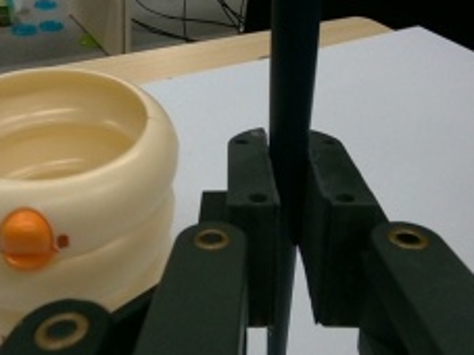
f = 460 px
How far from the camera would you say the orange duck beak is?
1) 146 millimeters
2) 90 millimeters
1
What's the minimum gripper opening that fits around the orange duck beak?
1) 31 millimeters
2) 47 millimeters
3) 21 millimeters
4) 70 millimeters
3
